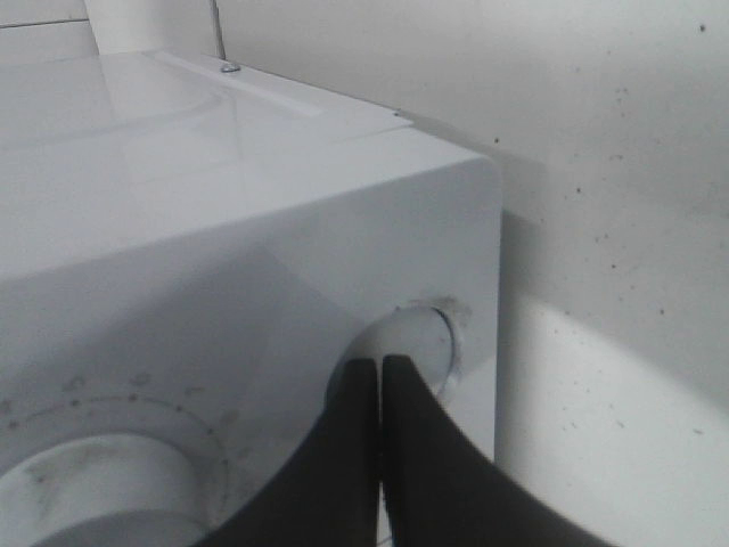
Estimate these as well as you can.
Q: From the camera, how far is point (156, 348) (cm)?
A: Depth: 9.1 cm.
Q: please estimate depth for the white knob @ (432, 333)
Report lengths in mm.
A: About 121 mm from the camera.
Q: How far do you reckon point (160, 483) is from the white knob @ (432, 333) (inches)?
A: Approximately 2.3 in.
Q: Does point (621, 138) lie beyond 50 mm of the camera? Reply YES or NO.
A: YES
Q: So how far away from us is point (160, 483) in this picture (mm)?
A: About 88 mm.
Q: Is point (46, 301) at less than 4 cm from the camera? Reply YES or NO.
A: NO
